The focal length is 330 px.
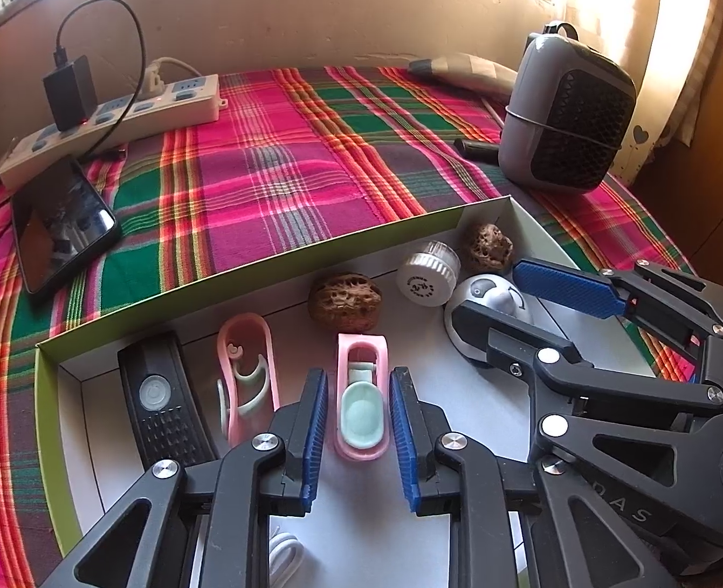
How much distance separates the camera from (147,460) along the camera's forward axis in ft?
0.266

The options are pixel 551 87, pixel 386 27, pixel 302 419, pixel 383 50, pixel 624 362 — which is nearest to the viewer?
pixel 302 419

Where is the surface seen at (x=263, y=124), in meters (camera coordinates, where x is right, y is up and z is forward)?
(-0.082, 0.143, 0.248)

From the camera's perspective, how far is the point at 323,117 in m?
0.266

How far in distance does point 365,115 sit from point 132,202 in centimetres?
21.5

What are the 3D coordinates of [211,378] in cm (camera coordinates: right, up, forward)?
(-6.1, -3.4, 12.1)

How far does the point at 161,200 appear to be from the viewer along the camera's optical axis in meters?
0.178

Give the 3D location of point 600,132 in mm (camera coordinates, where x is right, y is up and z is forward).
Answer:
(190, 127, 189)

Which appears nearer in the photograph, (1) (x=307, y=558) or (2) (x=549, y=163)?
(1) (x=307, y=558)

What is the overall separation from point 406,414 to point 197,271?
121 millimetres

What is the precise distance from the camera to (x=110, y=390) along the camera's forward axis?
0.358 ft

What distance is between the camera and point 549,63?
15.6cm

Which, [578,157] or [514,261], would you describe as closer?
[514,261]

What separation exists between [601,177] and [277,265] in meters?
0.282

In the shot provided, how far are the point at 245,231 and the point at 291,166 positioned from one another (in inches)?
2.51

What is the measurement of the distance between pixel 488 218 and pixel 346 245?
0.283 ft

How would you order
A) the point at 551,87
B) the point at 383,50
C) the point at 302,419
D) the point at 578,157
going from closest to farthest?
1. the point at 302,419
2. the point at 551,87
3. the point at 578,157
4. the point at 383,50

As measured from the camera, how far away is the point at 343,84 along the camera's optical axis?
326 mm

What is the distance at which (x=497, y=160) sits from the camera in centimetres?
25.2

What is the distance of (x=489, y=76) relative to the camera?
1.082 ft

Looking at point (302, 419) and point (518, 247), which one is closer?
point (302, 419)

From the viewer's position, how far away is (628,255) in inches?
8.73
